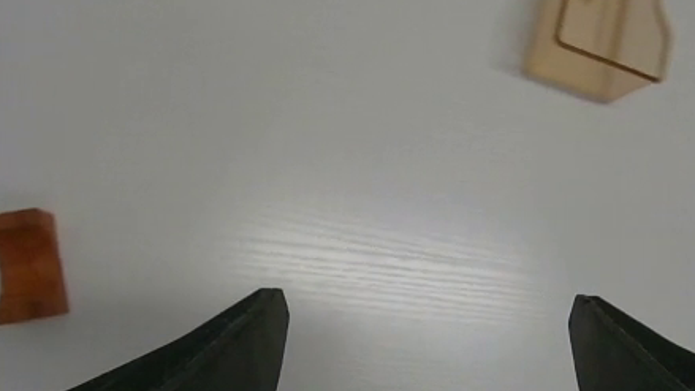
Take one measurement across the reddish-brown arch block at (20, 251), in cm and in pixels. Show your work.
Real size ~ 5.8 cm
Endpoints: (14, 213), (31, 319)
Apparent size = sqrt((31 - 14)**2 + (319 - 213)**2) = 107 px
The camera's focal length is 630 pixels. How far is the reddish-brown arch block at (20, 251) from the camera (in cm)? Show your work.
Distance from the camera = focal length * real size / apparent size = 630 * 5.8 / 107 = 34.1 cm
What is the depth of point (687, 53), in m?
0.49
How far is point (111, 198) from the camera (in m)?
0.37
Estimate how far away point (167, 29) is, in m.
0.39
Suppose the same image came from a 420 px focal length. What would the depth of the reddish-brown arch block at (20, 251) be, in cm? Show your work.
Distance from the camera = focal length * real size / apparent size = 420 * 5.8 / 107 = 22.8 cm
